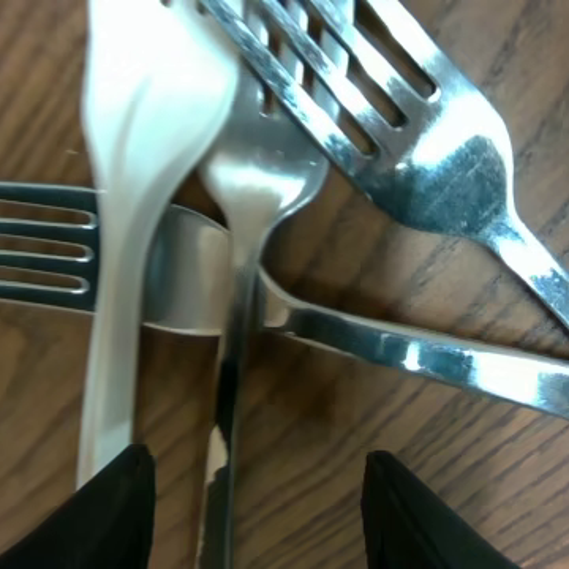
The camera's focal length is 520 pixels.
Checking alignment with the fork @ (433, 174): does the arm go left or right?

right

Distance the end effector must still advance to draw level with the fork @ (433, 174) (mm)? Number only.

19

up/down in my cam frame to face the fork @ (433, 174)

up

